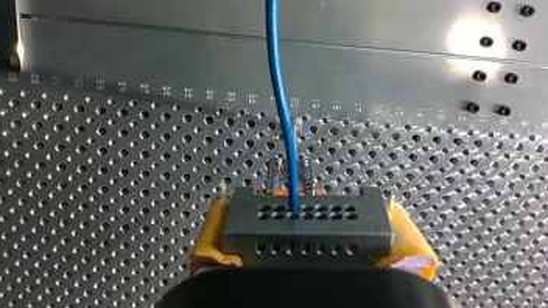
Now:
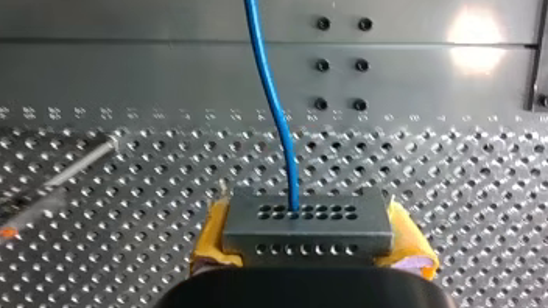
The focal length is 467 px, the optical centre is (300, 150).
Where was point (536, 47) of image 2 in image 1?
out of view
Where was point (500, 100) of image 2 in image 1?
out of view
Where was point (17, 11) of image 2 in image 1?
[239, 13]
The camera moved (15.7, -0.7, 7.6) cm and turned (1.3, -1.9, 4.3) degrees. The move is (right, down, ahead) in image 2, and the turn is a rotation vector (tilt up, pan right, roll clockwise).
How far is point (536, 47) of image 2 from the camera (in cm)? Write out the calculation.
Same point in image 1: out of view, so can't triangulate
Depth ≈ 35.1 cm
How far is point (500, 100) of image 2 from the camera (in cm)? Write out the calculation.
Same point in image 1: out of view, so can't triangulate
Depth ≈ 36.2 cm
